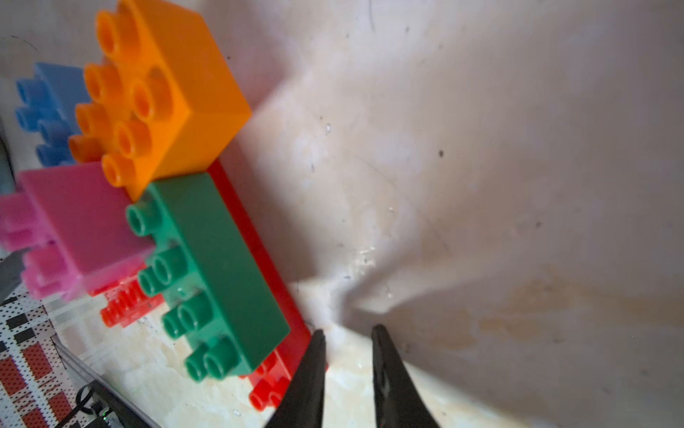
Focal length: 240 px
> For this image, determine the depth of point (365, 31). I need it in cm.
About 6.9 cm from the camera.
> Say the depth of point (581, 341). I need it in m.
Roughly 0.066 m.
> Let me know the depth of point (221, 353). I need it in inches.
Estimated at 3.0 in.
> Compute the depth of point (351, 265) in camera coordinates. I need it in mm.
Somewhere near 94 mm.
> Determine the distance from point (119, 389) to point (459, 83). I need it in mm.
About 512 mm apart.
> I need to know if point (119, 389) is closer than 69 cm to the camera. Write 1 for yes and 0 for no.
1
